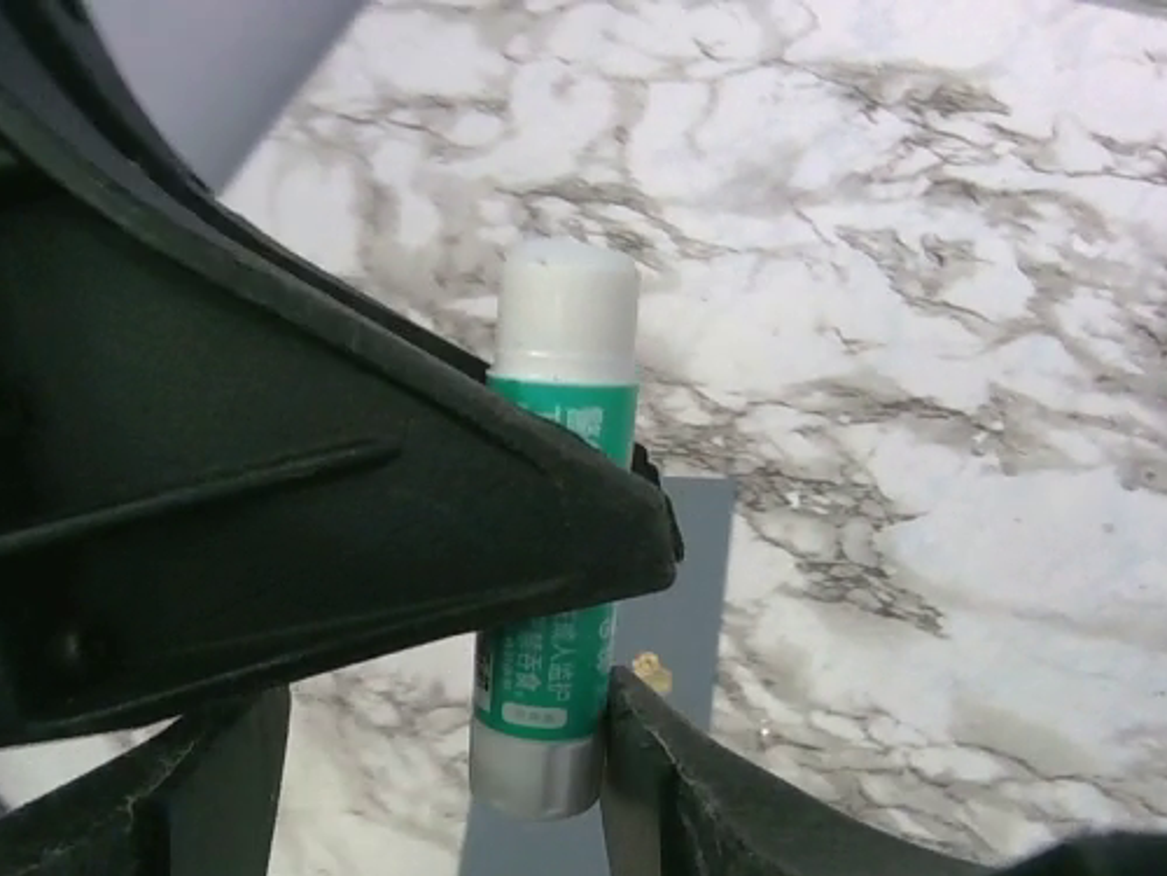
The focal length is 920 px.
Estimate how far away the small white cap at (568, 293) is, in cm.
11.2
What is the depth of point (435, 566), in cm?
11.2
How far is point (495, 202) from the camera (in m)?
0.56
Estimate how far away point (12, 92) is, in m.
0.09
